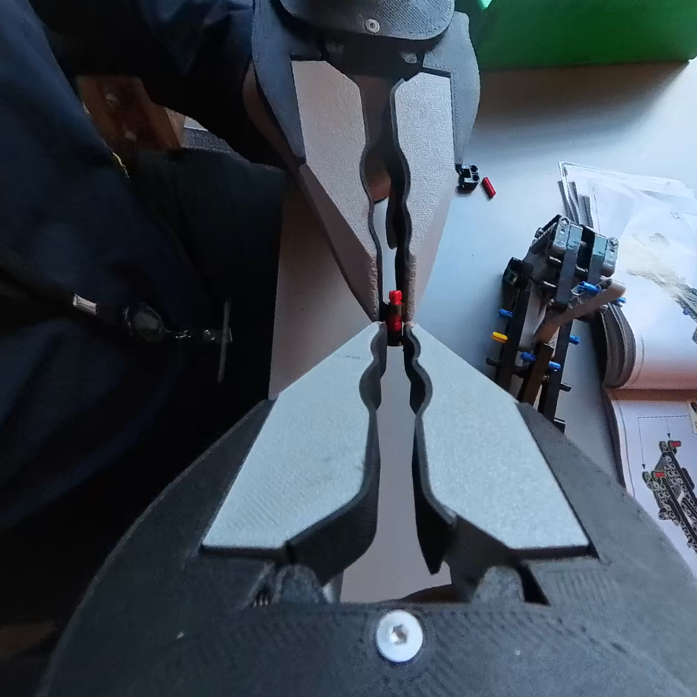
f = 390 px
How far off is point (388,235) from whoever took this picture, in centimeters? Somewhere near 20.5 centimeters.
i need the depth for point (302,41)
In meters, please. 0.160 meters from the camera.
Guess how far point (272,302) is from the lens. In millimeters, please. That's 419 millimeters.
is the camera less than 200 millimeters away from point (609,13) No.
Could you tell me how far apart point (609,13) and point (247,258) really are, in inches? The distance is about 14.9 inches.
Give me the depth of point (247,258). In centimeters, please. It's roughly 42.7 centimeters from the lens.
